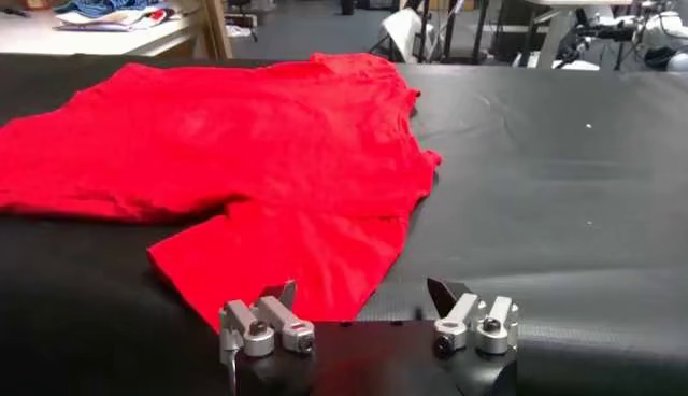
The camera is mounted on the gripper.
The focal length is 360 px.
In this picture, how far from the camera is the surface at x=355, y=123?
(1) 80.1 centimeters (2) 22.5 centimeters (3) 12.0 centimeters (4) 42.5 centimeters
(4)
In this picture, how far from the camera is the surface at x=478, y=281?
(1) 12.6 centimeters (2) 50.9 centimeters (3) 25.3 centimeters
(3)
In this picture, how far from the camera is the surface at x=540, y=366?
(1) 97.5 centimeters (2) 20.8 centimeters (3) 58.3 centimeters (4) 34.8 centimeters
(2)
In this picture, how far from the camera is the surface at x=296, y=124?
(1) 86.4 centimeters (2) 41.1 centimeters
(2)
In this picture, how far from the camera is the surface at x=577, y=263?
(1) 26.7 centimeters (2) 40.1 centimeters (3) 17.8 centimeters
(1)
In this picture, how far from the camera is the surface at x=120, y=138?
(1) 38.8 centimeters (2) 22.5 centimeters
(1)
